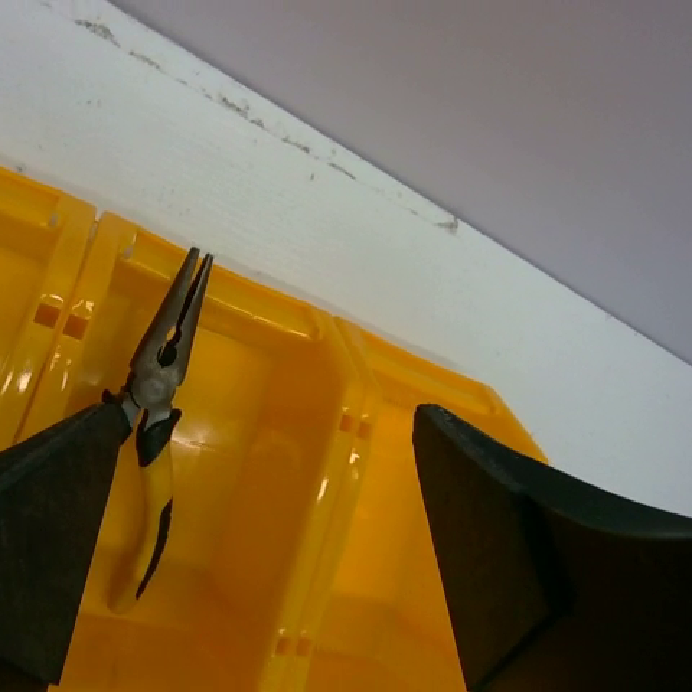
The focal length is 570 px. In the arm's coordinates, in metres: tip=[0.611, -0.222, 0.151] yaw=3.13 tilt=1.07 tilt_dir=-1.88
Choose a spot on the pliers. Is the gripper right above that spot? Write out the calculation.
Pliers: at (159, 364)
Spot straight below the gripper: (163, 415)
Error right in the image ≈ -0.004 m
Error up in the image ≈ 0.020 m
Image right, in the arm's axes = (cos(yaw), sin(yaw)) = (cos(3.13), sin(3.13)) = (-1.000, 0.012)
Image up, in the arm's axes = (-sin(yaw), cos(yaw)) = (-0.012, -1.000)
Move = error right * image right + error up * image up = -0.004 * (-1.000, 0.012) + 0.020 * (-0.012, -1.000) = (0.004, -0.020) m
Goal = tip + move = (0.611, -0.222) + (0.004, -0.020) = (0.615, -0.242) m
Length of the move = sqrt(0.004^2 + (-0.020)^2) = 0.02040 m
Lined up (within 0.02 m)? 0.02040 >= 0.02, so no
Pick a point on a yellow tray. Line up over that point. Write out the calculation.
Yellow tray: at (297, 580)
Spot straight below the gripper: (163, 415)
Error right in the image ≈ 0.043 m
Error up in the image ≈ -0.064 m
Image right, in the arm's axes = (cos(yaw), sin(yaw)) = (cos(3.13), sin(3.13)) = (-1.000, 0.012)
Image up, in the arm's axes = (-sin(yaw), cos(yaw)) = (-0.012, -1.000)
Move = error right * image right + error up * image up = 0.043 * (-1.000, 0.012) + (-0.064) * (-0.012, -1.000) = (-0.042, 0.065) m
Goal = tip + move = (0.611, -0.222) + (-0.042, 0.065) = (0.569, -0.157) m
Length of the move = sqrt((-0.042)^2 + 0.065^2) = 0.077 m
Lined up before moving (within 0.02 m)? 0.077 >= 0.02, so no
